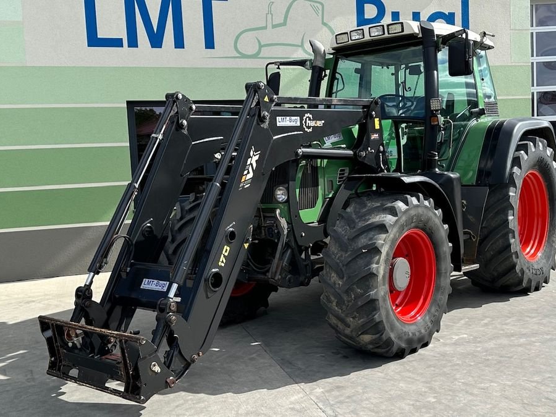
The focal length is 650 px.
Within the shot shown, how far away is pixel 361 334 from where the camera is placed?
4.40 metres

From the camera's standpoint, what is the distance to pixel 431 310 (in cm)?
486

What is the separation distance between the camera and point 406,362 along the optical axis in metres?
4.53

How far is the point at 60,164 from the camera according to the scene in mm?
8486

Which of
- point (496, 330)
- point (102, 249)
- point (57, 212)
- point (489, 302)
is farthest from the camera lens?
point (57, 212)

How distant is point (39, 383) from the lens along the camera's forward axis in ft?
14.9

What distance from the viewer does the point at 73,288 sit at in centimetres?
781

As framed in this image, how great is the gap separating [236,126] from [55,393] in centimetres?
214

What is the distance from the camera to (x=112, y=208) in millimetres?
8711

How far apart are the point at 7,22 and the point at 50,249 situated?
289cm

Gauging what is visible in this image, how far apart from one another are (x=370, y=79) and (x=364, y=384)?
9.59 ft

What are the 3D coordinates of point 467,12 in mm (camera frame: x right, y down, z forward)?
(3009, -3112, 10173)

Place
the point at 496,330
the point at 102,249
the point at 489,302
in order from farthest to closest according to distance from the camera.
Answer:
the point at 489,302 > the point at 496,330 > the point at 102,249

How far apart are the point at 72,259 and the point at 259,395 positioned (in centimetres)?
521

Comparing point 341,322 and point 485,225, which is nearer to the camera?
point 341,322

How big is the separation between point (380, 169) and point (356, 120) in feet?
1.67

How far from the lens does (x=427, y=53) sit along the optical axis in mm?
5472

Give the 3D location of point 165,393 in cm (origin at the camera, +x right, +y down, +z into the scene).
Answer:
(-72, 120, 420)

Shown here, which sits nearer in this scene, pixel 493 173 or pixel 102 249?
pixel 102 249

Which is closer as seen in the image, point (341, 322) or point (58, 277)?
point (341, 322)

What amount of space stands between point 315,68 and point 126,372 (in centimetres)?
364

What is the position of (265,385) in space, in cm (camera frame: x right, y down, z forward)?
(-8, 117, 426)

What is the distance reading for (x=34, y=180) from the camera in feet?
27.5
